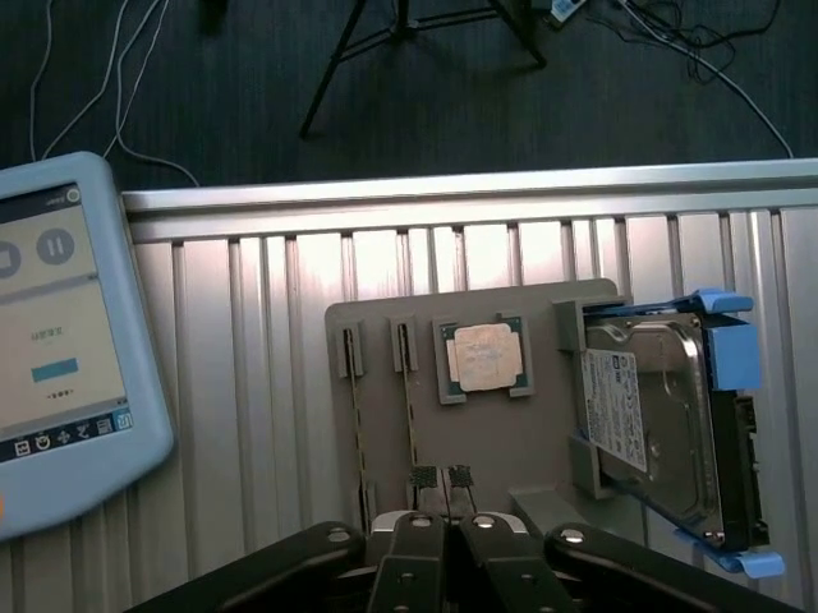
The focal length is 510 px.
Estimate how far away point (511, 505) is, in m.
0.347
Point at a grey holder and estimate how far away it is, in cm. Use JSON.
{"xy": [511, 434], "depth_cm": 34.8}
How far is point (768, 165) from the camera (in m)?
0.371
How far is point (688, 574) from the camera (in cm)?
8.8
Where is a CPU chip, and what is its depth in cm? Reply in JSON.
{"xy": [482, 356], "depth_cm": 33.7}
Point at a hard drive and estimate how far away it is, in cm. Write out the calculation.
Pixel: (640, 415)
Edges: (654, 315), (678, 524)
Span in the image = √((678 − 654)² + (524 − 315)²) = 210 px
Physical span ≈ 9.8 cm
Depth = focal length × physical span / span in the image = 510 × 9.8 / 210 = 23.8 cm
